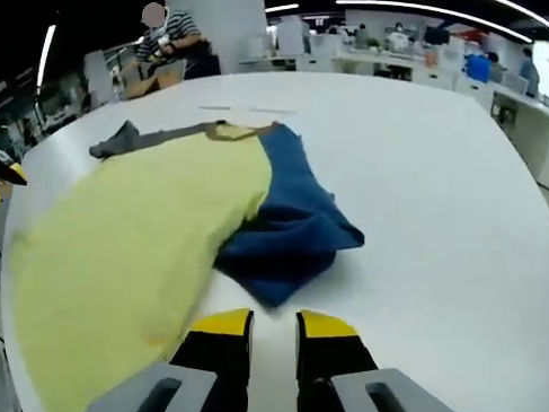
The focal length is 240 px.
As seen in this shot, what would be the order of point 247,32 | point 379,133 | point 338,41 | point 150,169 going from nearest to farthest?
1. point 150,169
2. point 379,133
3. point 338,41
4. point 247,32

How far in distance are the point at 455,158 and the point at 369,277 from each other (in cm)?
24.2

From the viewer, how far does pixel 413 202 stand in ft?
0.635

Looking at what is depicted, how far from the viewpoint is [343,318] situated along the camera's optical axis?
0.121 metres

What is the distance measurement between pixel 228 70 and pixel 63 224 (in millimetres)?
2903

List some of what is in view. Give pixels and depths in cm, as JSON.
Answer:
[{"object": "blue sleeve", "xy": [285, 231], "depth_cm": 14.6}]

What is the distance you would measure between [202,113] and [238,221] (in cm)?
43.0

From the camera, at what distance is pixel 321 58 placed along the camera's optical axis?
196.9cm

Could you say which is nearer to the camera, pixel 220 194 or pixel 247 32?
pixel 220 194

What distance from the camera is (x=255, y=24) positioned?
2633mm

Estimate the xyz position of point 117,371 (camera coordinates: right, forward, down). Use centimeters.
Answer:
(-9.0, 9.1, 9.8)

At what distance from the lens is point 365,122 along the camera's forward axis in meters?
0.363

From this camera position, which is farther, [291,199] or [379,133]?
[379,133]

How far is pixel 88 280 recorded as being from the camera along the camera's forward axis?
14.3 cm

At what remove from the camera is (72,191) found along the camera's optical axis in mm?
260

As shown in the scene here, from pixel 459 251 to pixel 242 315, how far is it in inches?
6.44

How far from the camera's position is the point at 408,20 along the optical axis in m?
3.318

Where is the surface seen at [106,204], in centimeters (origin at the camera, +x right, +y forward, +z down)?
(-18.5, 21.7, 0.0)
